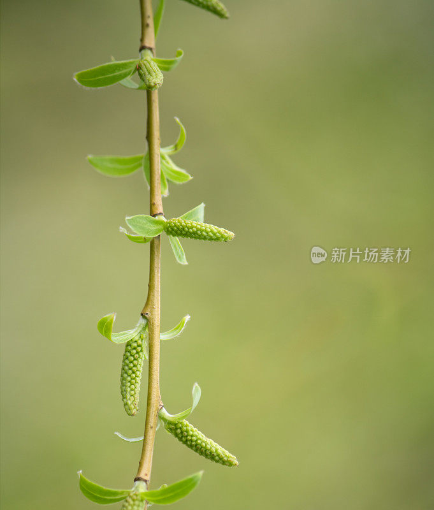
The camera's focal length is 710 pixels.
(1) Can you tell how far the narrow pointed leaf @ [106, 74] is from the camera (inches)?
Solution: 7.5 inches.
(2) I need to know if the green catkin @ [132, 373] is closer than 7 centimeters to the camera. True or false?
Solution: False.
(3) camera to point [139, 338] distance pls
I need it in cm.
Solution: 17.8 centimeters.
